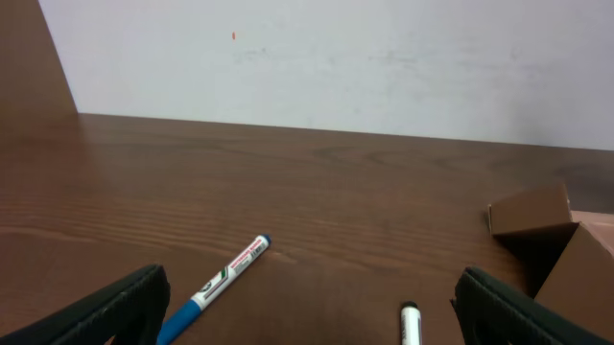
Rotating the image by a half turn, which half holds the whiteboard marker located at (410, 312), right or left? Answer in JSON. -> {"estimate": "left"}
Which way would a fan aimed from the whiteboard marker located at (410, 312) at the blue marker located at (203, 297) push the air, right or left as seen by the camera? Answer in JSON. -> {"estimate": "left"}
